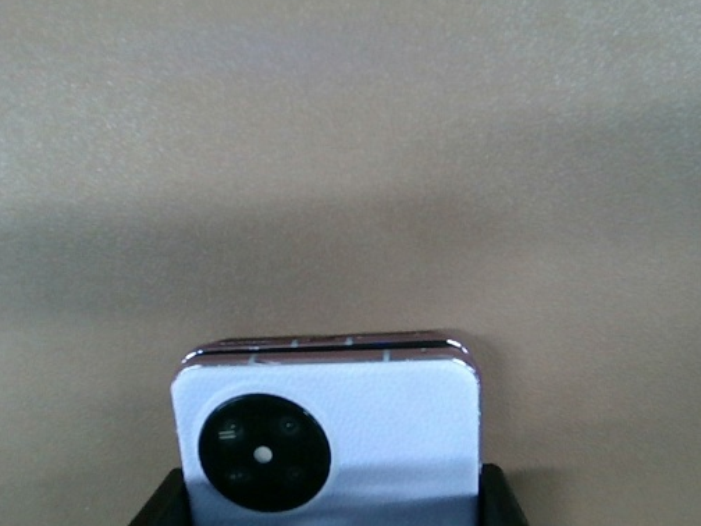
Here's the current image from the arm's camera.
Question: Compute the norm of the vector from pixel (11, 43) to the pale lavender phone at pixel (330, 418). Use mm.
Answer: 113 millimeters

Question: Please tell me the depth of the pale lavender phone at pixel (330, 418) as seen from the camera. Use mm.
Answer: 122 millimeters

Question: How far do you reckon pixel (333, 174) is from pixel (548, 358) (mm)?
Answer: 69 millimeters

Question: Could you estimate how far pixel (11, 43) is from the camera (mm)?
Answer: 129 millimeters

Question: Can you measure pixel (36, 329) to pixel (412, 501) (mm)?
Answer: 106 millimeters

Question: If I'm looking through this camera, how far away is pixel (333, 174) (mm)?
Answer: 127 millimeters

Question: What depth would a depth sensor at the camera report for pixel (412, 501) (mm)?
Answer: 125 millimeters

